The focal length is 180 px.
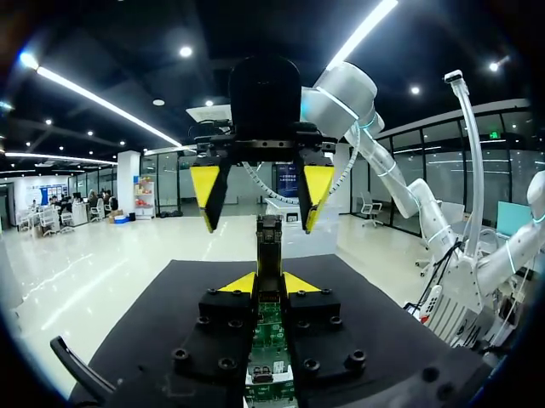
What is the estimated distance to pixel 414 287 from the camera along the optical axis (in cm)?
140.9

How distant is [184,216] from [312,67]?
518.3cm

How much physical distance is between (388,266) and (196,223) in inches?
175.61

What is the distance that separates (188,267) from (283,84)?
64.8 centimetres

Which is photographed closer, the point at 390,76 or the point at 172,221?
the point at 390,76

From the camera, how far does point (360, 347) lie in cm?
23.1

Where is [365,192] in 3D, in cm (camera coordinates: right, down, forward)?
(264.5, -41.9, 471.6)

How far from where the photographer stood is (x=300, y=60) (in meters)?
1.84

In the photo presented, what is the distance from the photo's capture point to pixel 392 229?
12.664 ft

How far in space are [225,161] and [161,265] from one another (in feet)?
8.36

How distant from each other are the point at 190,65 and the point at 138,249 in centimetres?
307.6

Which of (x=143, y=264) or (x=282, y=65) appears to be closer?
(x=282, y=65)

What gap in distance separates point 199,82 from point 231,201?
11.988ft

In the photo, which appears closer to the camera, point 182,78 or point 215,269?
point 215,269

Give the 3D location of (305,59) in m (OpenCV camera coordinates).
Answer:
(0.419, -2.012, 1.792)

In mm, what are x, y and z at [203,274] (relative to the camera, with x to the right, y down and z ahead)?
(-238, 231, 544)

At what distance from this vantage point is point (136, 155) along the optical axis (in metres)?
4.69

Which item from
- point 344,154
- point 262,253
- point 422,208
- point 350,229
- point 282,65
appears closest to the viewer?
point 262,253

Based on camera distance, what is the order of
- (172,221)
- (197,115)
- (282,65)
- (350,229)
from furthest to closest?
(172,221) > (350,229) > (197,115) > (282,65)

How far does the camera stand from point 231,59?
5.745 ft

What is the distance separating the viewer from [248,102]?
0.482ft

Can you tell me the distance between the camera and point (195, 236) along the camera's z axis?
338.9 cm

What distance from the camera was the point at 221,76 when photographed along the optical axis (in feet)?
7.04
